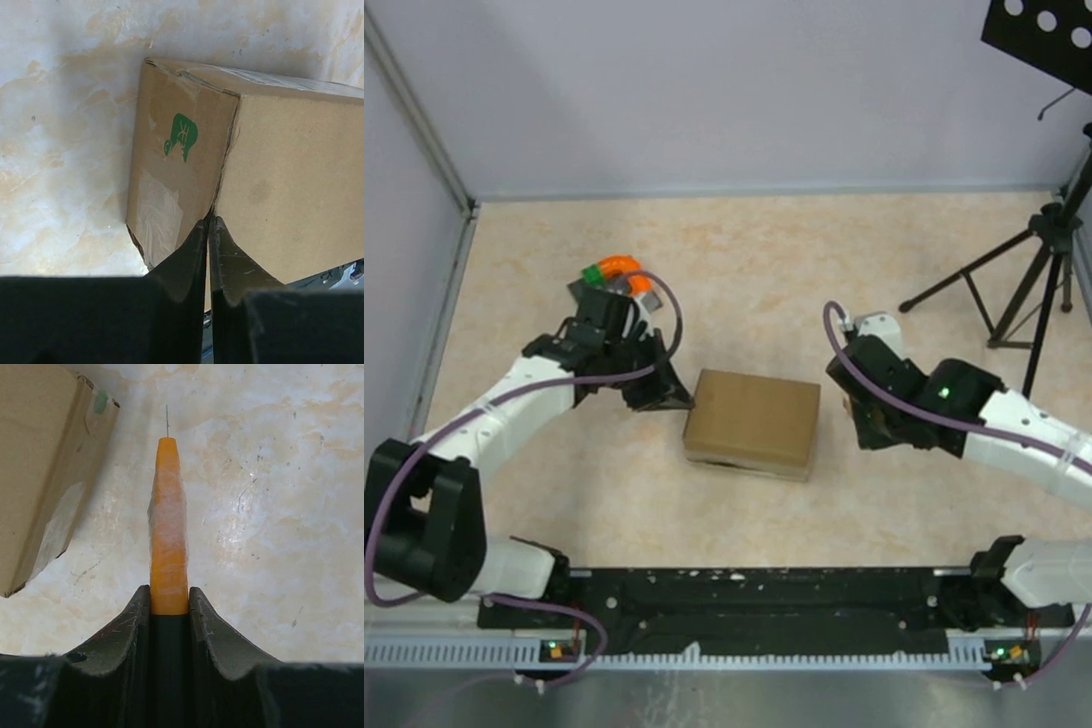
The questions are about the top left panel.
Could you check which is nearer to the camera, the surface at (6, 295) or the box near (312, 174)? Answer: The surface at (6, 295).
Is the surface at (119, 145) less than 11 centimetres out from the lens? Return a boolean. Answer: False
For this image, determine the depth of the surface at (18, 172). Answer: 18.6 centimetres.
Find the depth of the surface at (108, 25). Answer: 17.7 centimetres.
Depth of the surface at (12, 201) from the viewer? Answer: 19.2 centimetres.
So how far away from us is the surface at (116, 244) in this picture? Answer: 24.7 centimetres.
